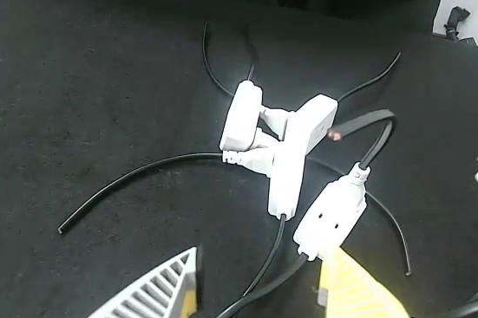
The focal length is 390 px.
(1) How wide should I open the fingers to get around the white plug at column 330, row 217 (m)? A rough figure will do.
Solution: ~0.03 metres
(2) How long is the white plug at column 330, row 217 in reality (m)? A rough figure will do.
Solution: ~0.06 metres
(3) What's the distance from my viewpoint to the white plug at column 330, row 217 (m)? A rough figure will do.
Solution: ~0.25 metres
